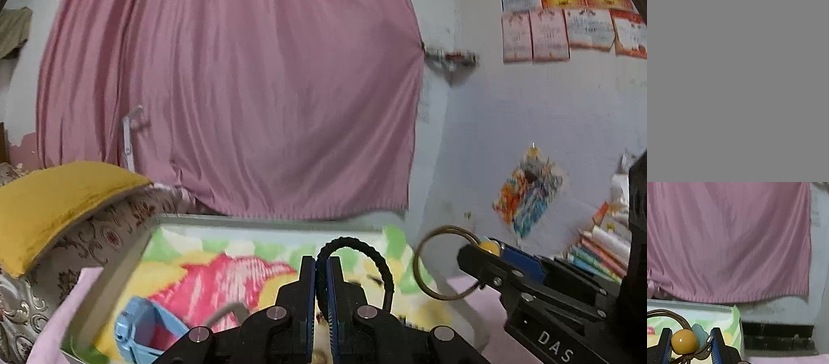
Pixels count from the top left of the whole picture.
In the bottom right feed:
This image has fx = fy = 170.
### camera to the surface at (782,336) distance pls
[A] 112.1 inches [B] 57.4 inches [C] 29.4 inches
[B] 57.4 inches

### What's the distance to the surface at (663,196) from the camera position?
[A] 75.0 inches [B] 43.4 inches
[B] 43.4 inches

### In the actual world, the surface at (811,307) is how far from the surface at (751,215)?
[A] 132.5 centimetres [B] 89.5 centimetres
[B] 89.5 centimetres

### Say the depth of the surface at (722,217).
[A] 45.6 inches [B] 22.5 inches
[A] 45.6 inches

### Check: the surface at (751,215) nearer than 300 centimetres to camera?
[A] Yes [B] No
[A] Yes

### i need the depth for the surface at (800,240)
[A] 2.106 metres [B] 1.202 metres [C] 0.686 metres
[B] 1.202 metres

